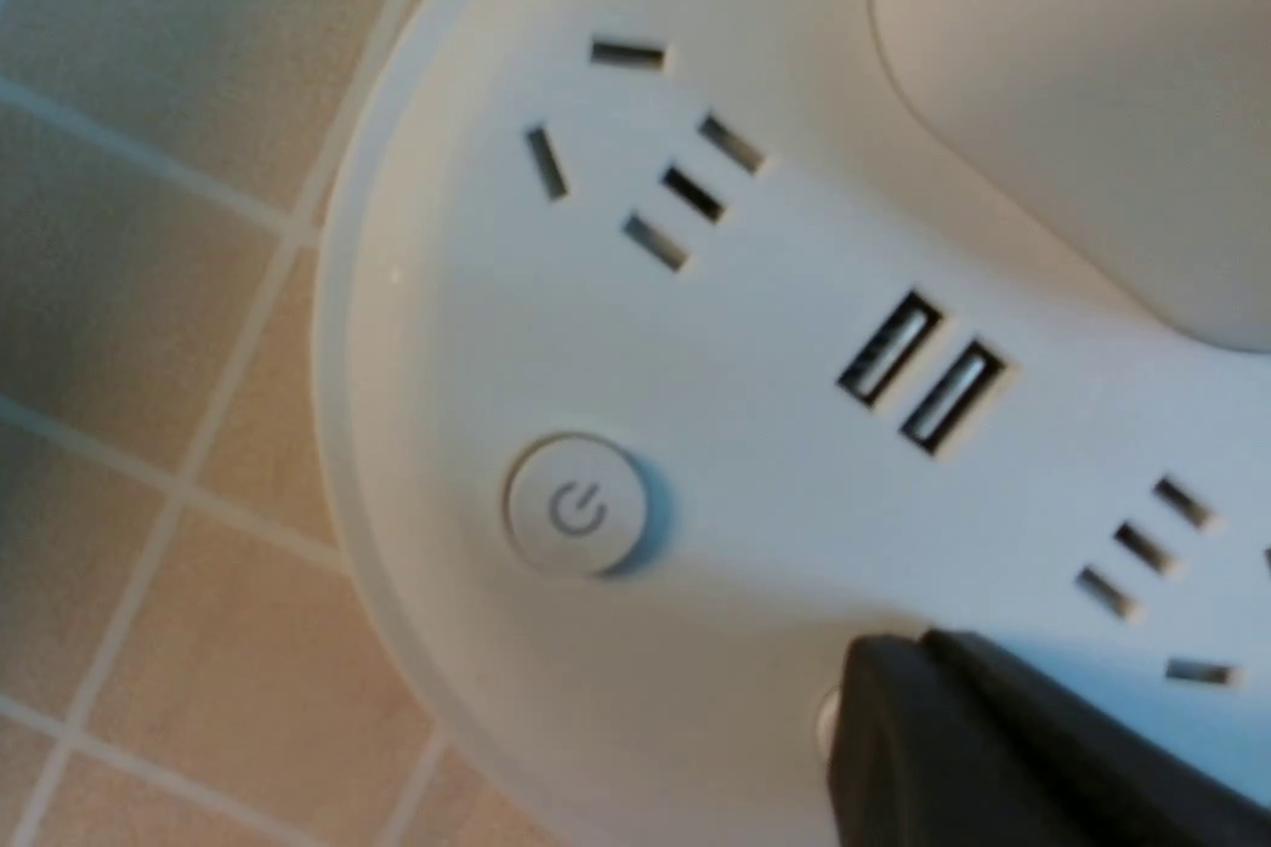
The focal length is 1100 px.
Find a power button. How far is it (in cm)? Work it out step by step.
Location: (577, 504)
Edges: (505, 504), (647, 504)
Apparent size = 647 - 505 = 142 px
Real size ~ 1.5 cm
Depth = focal length * real size / apparent size = 1100 * 1.5 / 142 = 11.6 cm
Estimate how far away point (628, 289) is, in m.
0.118
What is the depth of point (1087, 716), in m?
0.099
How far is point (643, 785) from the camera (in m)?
0.128
